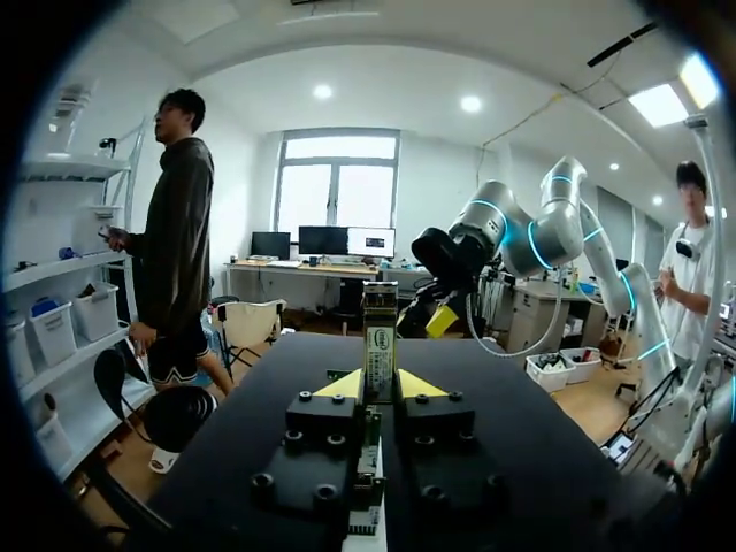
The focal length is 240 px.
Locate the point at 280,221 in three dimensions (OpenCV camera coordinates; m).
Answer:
(-1.412, -0.852, 3.172)

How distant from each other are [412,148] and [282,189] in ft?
6.196

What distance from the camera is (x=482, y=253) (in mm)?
378

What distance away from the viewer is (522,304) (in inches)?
72.32

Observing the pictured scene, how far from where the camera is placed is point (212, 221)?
2.149 meters

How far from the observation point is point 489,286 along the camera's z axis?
8.428 ft

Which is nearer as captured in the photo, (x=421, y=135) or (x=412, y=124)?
(x=412, y=124)

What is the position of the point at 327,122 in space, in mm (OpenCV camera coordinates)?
(-670, -2043, 2579)

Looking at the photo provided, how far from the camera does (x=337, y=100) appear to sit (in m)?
2.042

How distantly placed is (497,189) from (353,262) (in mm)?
2433

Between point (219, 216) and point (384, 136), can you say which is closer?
point (219, 216)

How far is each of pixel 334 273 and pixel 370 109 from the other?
1.909 m

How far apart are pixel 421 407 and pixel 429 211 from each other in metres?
3.131

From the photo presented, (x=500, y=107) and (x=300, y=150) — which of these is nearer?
(x=500, y=107)

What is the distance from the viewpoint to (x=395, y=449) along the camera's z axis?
12.07 inches

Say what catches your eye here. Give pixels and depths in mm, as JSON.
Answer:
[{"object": "upright green card", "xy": [380, 335], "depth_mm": 108}]

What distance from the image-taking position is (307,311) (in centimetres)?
313.3

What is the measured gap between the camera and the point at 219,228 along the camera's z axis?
90.17 inches
